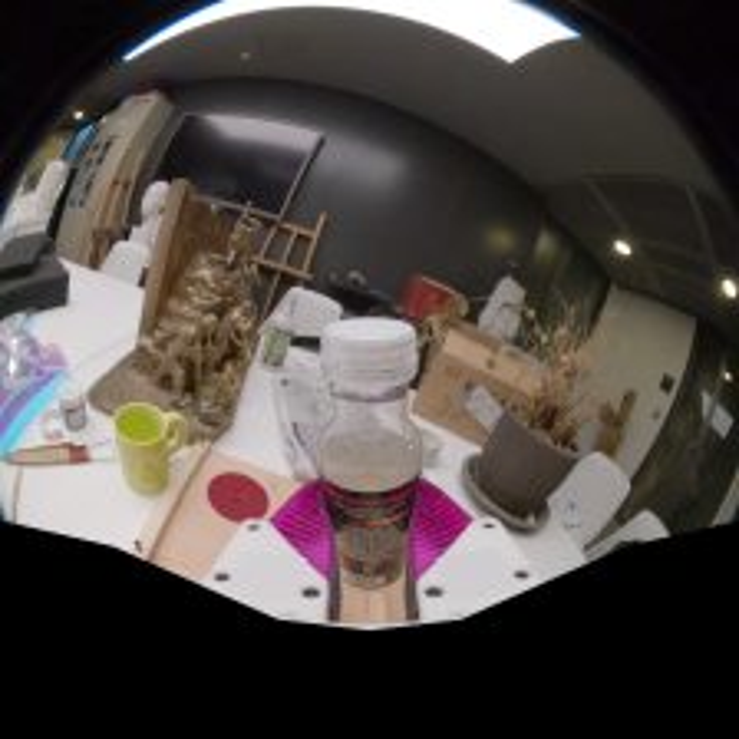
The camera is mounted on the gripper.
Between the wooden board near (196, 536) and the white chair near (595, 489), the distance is 1.587 m.
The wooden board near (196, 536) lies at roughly 0.250 m from the camera.
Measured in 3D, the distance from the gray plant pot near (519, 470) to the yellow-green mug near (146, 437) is 0.643 m.
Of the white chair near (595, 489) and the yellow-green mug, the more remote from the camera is the white chair.
